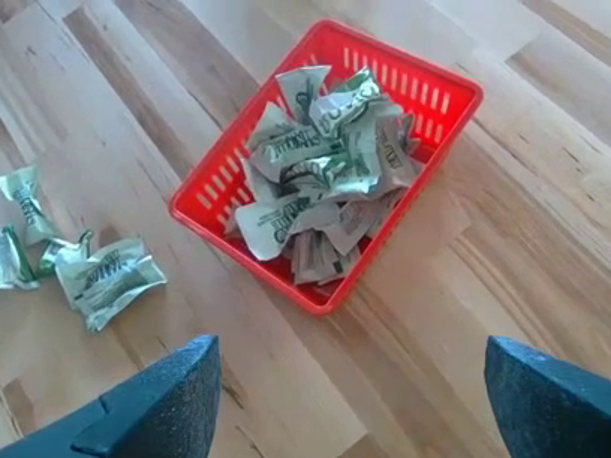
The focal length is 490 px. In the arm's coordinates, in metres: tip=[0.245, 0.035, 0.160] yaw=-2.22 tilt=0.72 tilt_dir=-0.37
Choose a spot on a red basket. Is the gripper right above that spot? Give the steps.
Red basket: pixel (423, 87)
Spot straight below the gripper: (408, 403)
Gap right in the image ≈ 0.020 m
Gap up in the image ≈ 0.176 m
Image right, in the arm's axes = (cos(yaw), sin(yaw)) = (cos(-2.22), sin(-2.22)) = (-0.605, -0.797)
Image up, in the arm's axes = (-sin(yaw), cos(yaw)) = (0.797, -0.605)
Move = gap right × image right + gap up × image up = 0.020 × (-0.605, -0.797) + 0.176 × (0.797, -0.605) = (0.128, -0.122) m
Goal = tip + move = (0.245, 0.035) + (0.128, -0.122) = (0.373, -0.087) m
Distance to move = √(0.128² + (-0.122)²) = 0.177 m
Lined up (within 0.02 m)? 0.177 ≥ 0.02, so no
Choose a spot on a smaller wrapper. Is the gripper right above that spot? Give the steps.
Smaller wrapper: pixel (11, 274)
Spot straight below the gripper: (408, 403)
Gap right in the image ≈ -0.265 m
Gap up in the image ≈ 0.085 m
Image right, in the arm's axes = (cos(yaw), sin(yaw)) = (cos(-2.22), sin(-2.22)) = (-0.605, -0.797)
Image up, in the arm's axes = (-sin(yaw), cos(yaw)) = (0.797, -0.605)
Move = gap right × image right + gap up × image up = -0.265 × (-0.605, -0.797) + 0.085 × (0.797, -0.605) = (0.228, 0.160) m
Goal = tip + move = (0.245, 0.035) + (0.228, 0.160) = (0.473, 0.195) m
Distance to move = √(0.228² + 0.160²) = 0.279 m
Lined up (within 0.02 m)? 0.279 ≥ 0.02, so no
